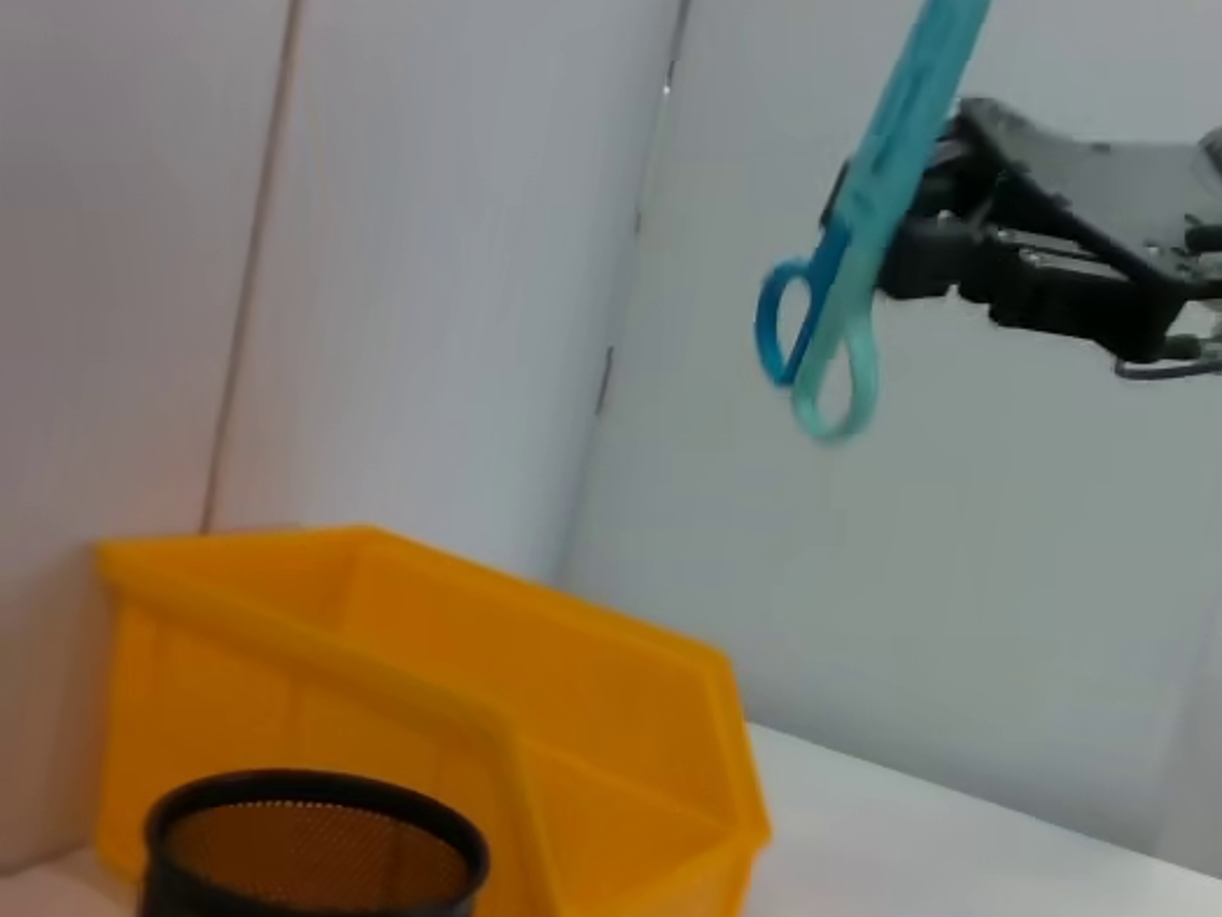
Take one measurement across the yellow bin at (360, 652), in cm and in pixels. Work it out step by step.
True span ≈ 23.4 cm
Edge pixels: (114, 670), (742, 896)
Span in the image = √((742 - 114)² + (896 - 670)²) = 667 px
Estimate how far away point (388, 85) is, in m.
0.588
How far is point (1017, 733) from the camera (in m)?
0.842
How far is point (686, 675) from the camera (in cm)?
53.2
